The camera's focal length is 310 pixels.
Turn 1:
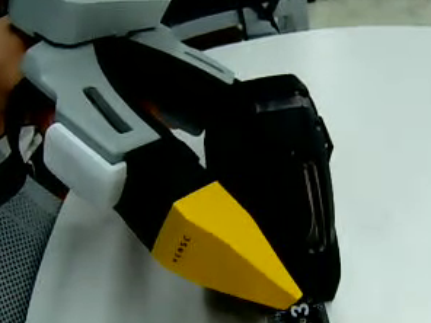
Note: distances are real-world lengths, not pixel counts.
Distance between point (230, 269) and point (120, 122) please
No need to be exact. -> 6cm
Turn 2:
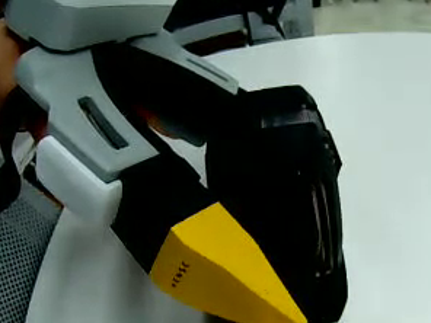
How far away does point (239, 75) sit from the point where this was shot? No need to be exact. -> 38cm
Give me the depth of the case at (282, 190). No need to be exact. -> 10cm
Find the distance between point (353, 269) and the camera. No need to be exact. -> 14cm
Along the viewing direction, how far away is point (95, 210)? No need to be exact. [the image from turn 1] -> 25cm
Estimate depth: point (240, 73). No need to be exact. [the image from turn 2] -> 38cm
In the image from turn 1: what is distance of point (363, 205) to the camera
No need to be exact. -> 17cm
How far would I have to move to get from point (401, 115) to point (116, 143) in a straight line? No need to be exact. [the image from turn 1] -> 23cm
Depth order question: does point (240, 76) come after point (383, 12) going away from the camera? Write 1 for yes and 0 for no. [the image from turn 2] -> 0
